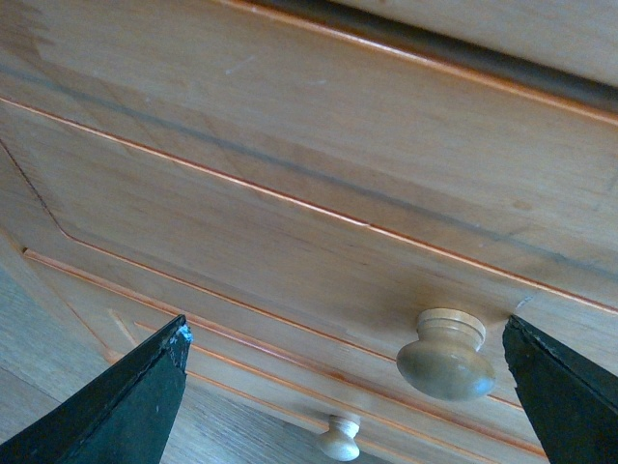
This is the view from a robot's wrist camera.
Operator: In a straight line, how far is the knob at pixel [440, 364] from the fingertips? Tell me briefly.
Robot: I'd put it at 2.7cm.
